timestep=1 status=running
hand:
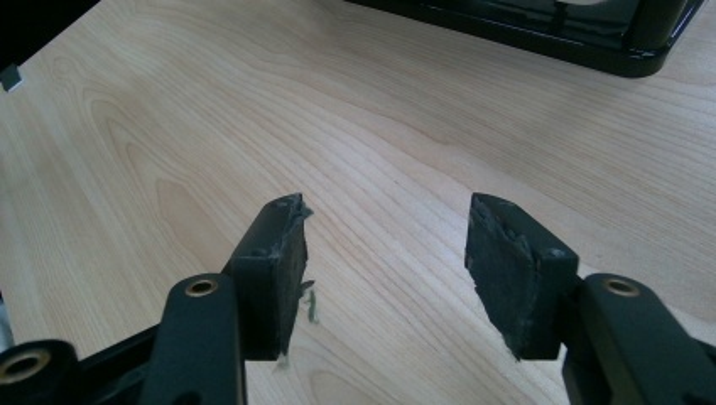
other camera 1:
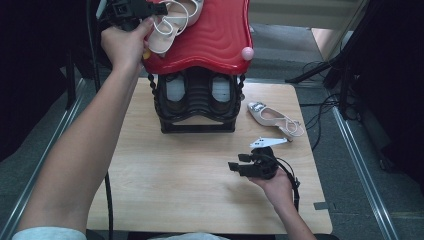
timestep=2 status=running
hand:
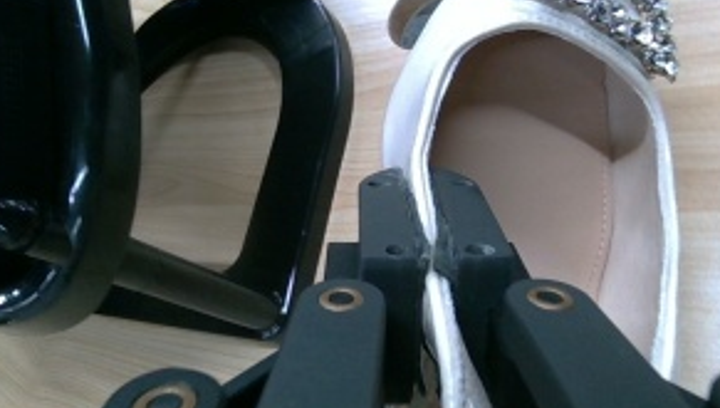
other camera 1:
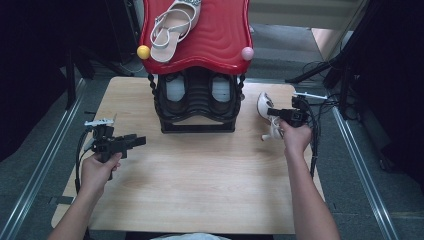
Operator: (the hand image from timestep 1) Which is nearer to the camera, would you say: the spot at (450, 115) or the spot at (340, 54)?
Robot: the spot at (450, 115)
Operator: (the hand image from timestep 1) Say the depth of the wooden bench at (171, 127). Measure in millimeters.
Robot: 275 mm
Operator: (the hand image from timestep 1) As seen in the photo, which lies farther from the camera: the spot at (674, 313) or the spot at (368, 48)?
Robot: the spot at (368, 48)
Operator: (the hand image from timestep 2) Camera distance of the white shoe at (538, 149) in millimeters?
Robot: 159 mm
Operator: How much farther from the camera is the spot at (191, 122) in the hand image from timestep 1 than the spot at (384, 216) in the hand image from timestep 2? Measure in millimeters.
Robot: 177 mm
